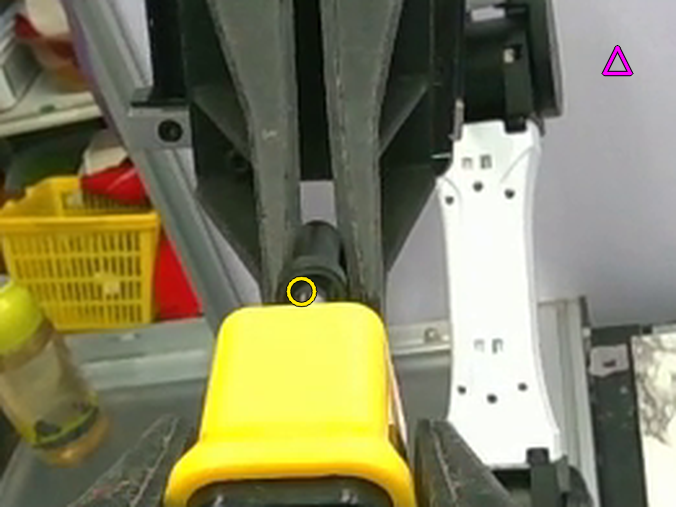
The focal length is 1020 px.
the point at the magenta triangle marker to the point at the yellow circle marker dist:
62.0 cm.
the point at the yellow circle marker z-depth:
16.0 cm.
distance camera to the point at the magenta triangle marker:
72.7 cm.
